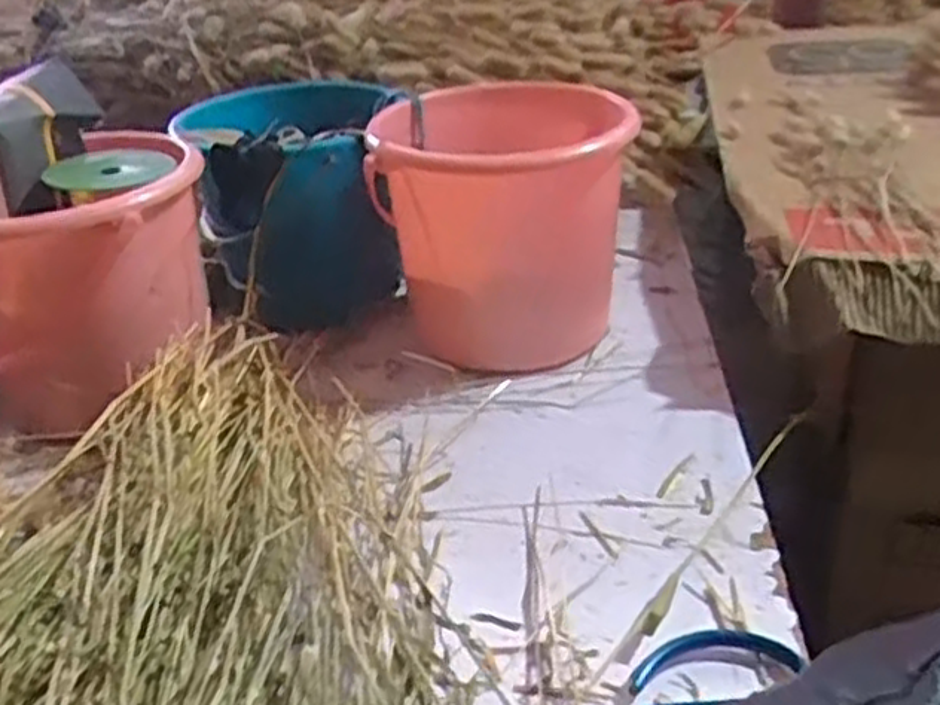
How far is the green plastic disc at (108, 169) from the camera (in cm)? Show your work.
Edge pixels: (41, 175), (176, 164)
Actual span: about 10.3 cm
Span in pixels = sqrt((176 - 41)^2 + (175 - 164)^2) = 135 px
Focal length: about 980 px
Depth = focal length * actual span / span in pixels = 980 * 10.3 / 135 = 74.8 cm
